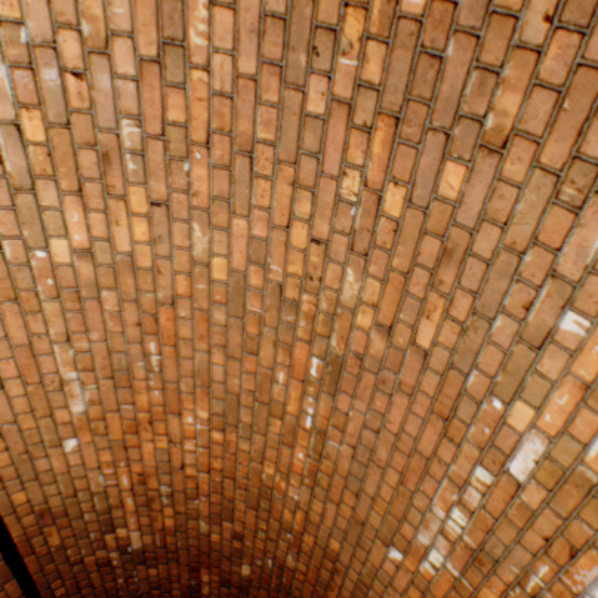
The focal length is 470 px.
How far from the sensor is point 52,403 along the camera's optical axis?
3.02 meters

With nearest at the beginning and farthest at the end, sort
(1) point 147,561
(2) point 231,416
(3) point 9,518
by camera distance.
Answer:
(2) point 231,416, (3) point 9,518, (1) point 147,561

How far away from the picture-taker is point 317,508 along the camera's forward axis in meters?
3.35

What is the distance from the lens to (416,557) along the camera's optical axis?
111 inches

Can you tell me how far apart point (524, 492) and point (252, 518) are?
240cm

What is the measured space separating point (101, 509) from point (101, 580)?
1.22 m

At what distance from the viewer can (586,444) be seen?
1.67 m

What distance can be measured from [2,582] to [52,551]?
345 mm

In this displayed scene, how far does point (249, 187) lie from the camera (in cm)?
199

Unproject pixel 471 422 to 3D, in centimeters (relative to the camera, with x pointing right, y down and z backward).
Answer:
(74, 51, -206)

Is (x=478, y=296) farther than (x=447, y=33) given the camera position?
Yes

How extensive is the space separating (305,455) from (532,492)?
142 centimetres

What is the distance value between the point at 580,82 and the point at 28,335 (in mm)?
2723

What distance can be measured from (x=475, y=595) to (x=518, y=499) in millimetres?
816

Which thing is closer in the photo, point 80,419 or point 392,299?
point 392,299

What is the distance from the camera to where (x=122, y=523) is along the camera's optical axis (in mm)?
4111

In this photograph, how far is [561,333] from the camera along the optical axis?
1.57 metres

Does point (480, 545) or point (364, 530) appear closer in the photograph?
point (480, 545)

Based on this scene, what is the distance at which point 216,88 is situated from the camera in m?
1.74

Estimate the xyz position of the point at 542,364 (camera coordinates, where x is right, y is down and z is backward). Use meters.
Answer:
(0.88, 0.23, -1.68)

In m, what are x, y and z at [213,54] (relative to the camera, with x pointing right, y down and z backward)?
(-0.31, -0.91, -1.66)

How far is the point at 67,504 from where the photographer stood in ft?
12.4

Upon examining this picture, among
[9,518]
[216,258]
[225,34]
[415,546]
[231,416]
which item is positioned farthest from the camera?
[9,518]
